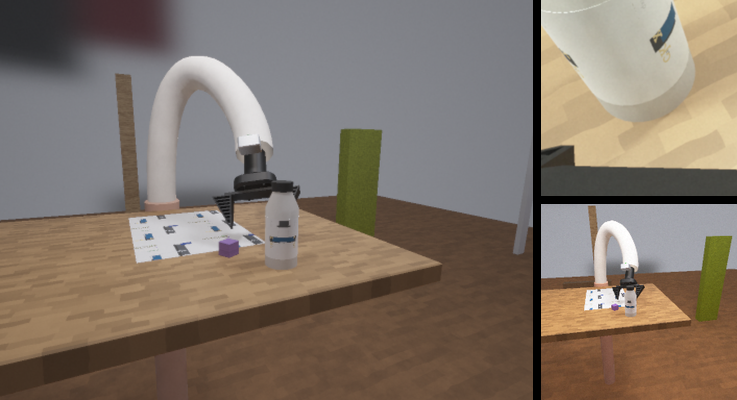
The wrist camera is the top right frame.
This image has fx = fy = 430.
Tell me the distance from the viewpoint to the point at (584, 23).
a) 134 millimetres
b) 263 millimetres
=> a)
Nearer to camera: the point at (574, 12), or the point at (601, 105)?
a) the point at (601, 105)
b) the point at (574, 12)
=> b)
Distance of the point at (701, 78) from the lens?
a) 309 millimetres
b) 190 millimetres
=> b)
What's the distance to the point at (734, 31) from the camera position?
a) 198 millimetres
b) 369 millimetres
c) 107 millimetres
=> a)
